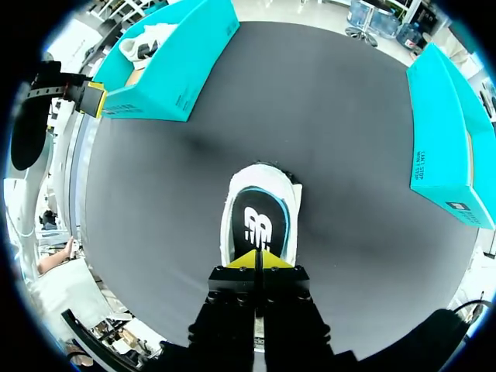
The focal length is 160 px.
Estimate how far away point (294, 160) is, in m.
0.235
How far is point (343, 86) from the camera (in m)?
0.218
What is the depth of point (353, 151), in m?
0.220
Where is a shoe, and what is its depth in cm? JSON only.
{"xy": [262, 203], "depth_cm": 15.0}
